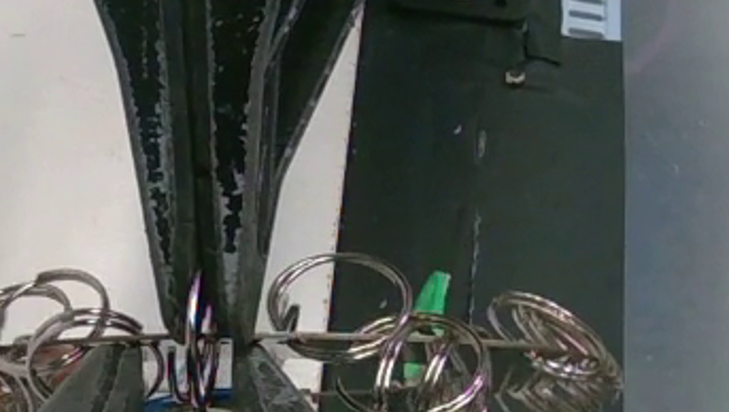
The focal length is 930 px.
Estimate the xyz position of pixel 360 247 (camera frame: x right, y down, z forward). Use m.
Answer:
(-0.004, 0.019, 0.421)

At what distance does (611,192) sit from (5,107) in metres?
0.285

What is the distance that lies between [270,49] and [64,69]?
335mm

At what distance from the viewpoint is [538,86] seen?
1.529ft

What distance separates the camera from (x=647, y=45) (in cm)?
48.9

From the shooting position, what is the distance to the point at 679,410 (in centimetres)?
41.7

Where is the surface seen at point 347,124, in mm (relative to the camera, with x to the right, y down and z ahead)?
(-10, -38, 446)

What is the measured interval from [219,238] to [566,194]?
1.097 ft

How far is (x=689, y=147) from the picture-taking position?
18.50 inches

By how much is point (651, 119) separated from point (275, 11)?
0.379 metres

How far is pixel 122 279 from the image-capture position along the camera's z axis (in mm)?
398

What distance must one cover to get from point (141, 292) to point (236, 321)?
10.63 inches

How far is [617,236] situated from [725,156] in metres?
0.072

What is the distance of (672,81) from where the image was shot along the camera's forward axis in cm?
48.3

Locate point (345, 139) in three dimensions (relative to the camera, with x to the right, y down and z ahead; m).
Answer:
(-0.011, -0.031, 0.442)

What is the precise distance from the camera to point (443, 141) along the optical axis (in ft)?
1.469

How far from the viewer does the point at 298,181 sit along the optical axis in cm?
43.1

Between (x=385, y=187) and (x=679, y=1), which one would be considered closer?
(x=385, y=187)

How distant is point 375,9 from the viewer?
471 mm
